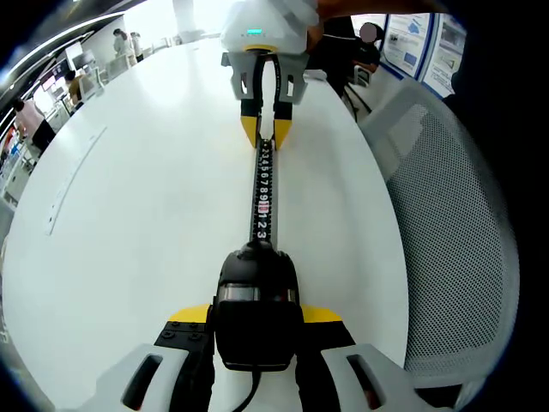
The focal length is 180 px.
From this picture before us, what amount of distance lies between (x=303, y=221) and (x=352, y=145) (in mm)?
170

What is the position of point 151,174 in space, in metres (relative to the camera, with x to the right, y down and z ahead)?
(-0.157, -0.061, 0.215)

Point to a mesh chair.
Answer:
[447, 215]

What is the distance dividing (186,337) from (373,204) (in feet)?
0.774

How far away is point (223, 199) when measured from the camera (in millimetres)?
198

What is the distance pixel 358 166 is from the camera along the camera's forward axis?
0.757 ft

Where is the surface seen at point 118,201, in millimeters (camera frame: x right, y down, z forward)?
(-203, -24, 196)

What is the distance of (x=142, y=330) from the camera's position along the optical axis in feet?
0.426

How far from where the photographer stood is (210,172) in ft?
0.706

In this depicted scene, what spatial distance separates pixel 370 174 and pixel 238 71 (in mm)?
222

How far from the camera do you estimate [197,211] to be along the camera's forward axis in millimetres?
191

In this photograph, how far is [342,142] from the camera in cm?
25.2

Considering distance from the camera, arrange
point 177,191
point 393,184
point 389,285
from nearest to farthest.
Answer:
1. point 389,285
2. point 177,191
3. point 393,184

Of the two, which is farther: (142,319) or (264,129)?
(264,129)

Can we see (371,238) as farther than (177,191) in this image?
No

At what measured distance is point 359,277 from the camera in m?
0.163

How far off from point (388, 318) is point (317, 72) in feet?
1.858

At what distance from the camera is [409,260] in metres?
0.187
